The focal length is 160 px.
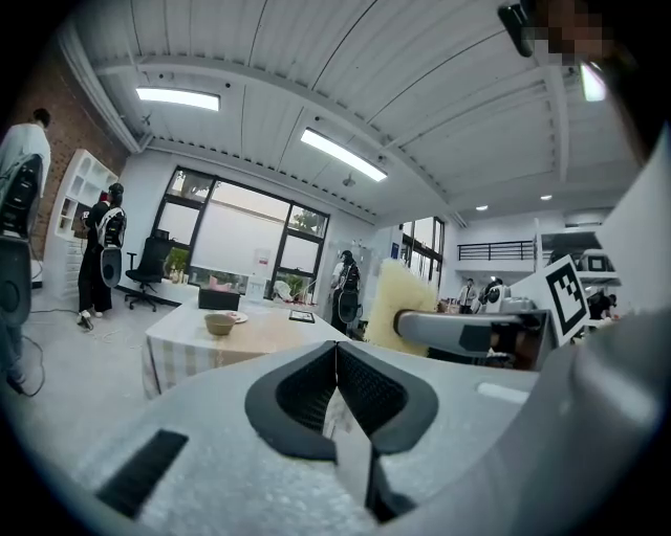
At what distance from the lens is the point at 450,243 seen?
6.637 meters

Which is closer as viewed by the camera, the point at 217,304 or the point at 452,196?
the point at 217,304

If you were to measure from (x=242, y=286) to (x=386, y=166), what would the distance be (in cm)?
340.5

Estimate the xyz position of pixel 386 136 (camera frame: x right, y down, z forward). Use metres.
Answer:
(0.639, -1.614, 1.636)

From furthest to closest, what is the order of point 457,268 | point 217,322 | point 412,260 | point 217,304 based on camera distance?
point 457,268, point 412,260, point 217,304, point 217,322

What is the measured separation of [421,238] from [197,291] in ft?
23.009

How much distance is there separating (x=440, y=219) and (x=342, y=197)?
18.858 feet

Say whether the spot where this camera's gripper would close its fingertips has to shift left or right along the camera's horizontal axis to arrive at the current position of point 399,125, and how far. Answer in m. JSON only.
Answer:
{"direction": "right", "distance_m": 0.742}

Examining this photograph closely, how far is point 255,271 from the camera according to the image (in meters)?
2.529

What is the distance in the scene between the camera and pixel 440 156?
5.480 feet

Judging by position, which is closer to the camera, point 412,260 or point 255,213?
point 255,213

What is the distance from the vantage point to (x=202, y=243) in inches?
98.88

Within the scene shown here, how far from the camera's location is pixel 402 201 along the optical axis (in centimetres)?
309.0

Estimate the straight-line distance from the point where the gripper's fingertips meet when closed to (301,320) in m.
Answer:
0.843

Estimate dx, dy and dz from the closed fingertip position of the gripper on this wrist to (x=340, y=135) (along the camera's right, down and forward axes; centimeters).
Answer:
(5.2, -178.3, 167.8)

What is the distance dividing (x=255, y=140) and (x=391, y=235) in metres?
4.031

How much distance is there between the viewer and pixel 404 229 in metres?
5.231

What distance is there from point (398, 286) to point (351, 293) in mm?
2209

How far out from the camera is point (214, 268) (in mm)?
2635

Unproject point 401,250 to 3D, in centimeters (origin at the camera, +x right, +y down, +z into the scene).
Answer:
(205.0, -41.5, 475.9)

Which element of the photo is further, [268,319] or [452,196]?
[452,196]

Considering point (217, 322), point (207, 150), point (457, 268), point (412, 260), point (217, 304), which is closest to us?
point (217, 322)

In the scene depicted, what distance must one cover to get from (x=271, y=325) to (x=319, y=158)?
2.610 meters

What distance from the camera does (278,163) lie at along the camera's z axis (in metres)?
2.584

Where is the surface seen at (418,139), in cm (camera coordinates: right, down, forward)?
(103.5, -155.1, 154.0)

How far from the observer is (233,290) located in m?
0.815

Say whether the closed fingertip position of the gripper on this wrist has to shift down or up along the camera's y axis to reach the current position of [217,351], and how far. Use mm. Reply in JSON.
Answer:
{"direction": "down", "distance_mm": 209}
